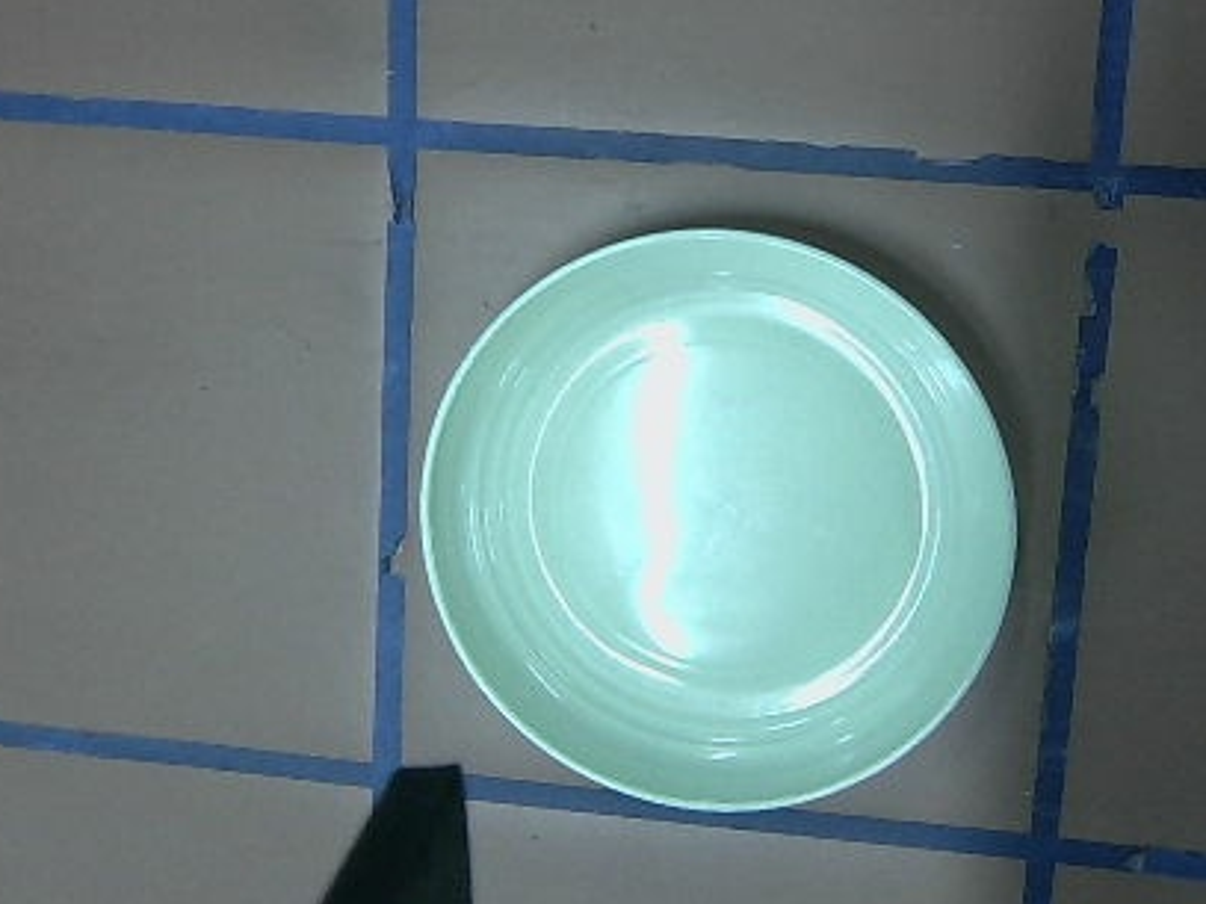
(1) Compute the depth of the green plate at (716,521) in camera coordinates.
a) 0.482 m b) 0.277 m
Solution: a
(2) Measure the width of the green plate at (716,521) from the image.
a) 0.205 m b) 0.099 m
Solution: a
